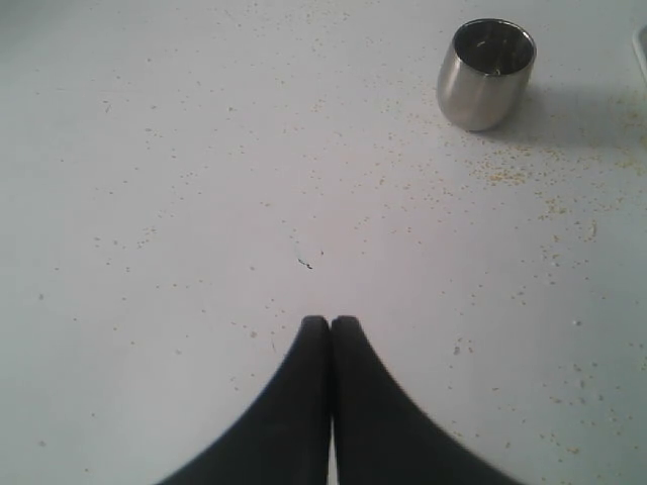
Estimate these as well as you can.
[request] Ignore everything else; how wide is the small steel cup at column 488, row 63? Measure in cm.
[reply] 6.8
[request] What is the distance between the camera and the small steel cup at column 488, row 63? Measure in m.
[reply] 0.449
